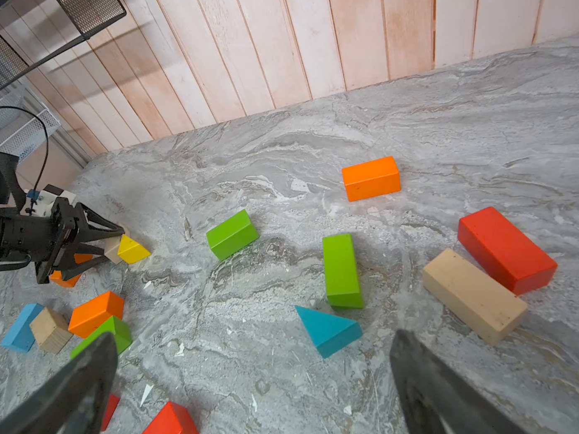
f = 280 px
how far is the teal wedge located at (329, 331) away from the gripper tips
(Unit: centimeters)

16.4 centimetres

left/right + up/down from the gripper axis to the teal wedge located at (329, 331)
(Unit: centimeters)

right by 6.0 centimetres and down by 11.7 centimetres

